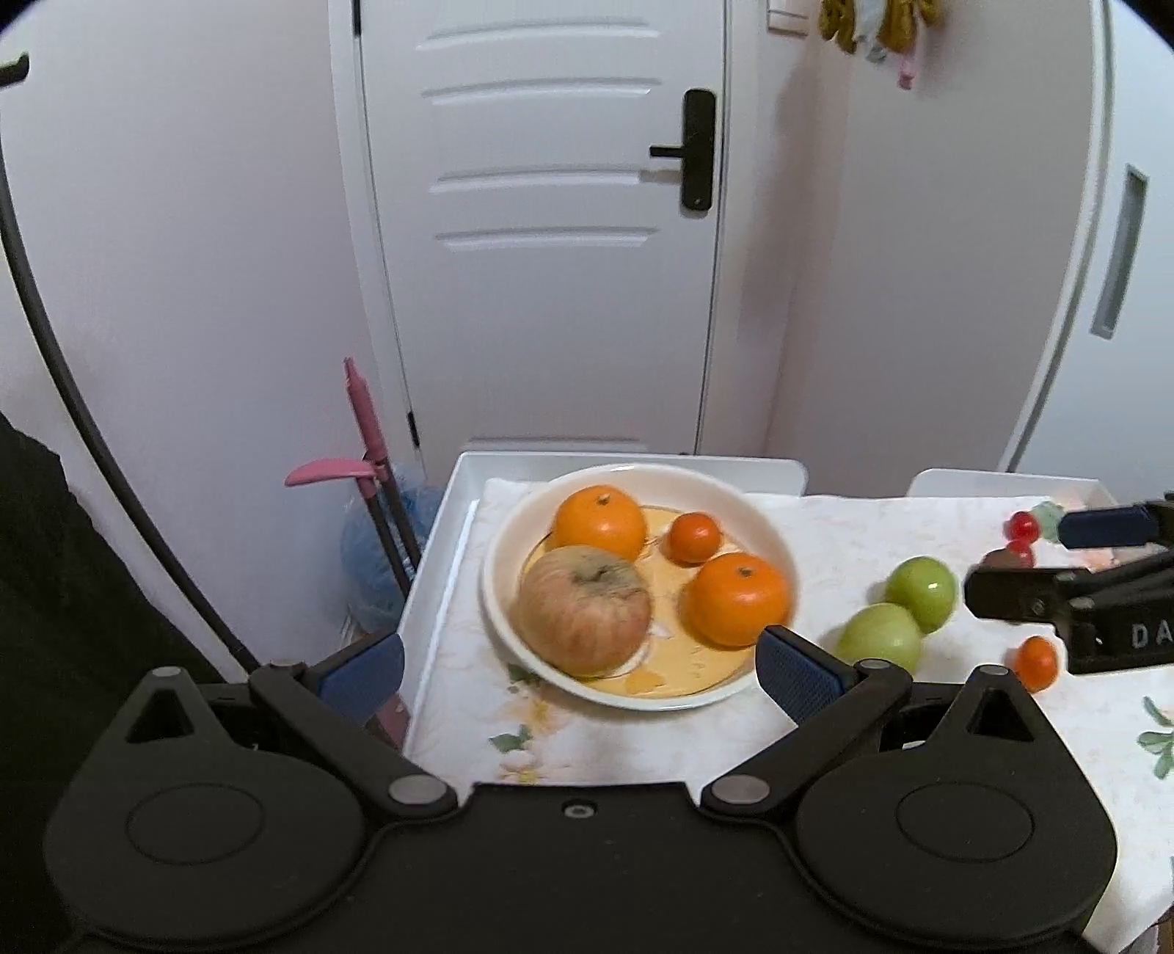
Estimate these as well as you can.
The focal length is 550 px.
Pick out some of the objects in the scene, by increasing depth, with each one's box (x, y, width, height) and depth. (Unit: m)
1. brown round fruit: [516, 545, 136, 132], 0.263 m
2. green fruit: [836, 602, 86, 72], 0.269 m
3. brown round fruit: [682, 553, 110, 94], 0.296 m
4. green fruit: [884, 556, 74, 79], 0.297 m
5. brown round fruit: [979, 548, 45, 21], 0.328 m
6. brown round fruit: [550, 485, 97, 76], 0.338 m
7. small orange tomato: [665, 512, 57, 53], 0.355 m
8. small red fruit: [1005, 511, 35, 33], 0.374 m
9. white round plate: [480, 463, 320, 249], 0.404 m
10. pink long-handled tool: [344, 357, 76, 212], 0.480 m
11. pink long-handled tool: [285, 459, 126, 139], 0.542 m
12. black door handle: [649, 89, 67, 122], 0.944 m
13. blue plastic bag: [340, 465, 102, 171], 0.953 m
14. white door: [362, 0, 362, 481], 1.165 m

